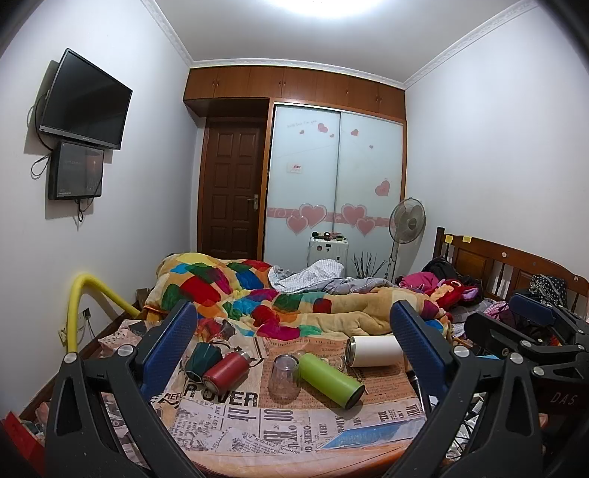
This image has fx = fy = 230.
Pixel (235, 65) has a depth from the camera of 77 in.
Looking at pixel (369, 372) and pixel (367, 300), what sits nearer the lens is pixel (369, 372).
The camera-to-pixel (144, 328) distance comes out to 28 in.
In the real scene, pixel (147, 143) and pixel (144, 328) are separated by 63 in, point to point.
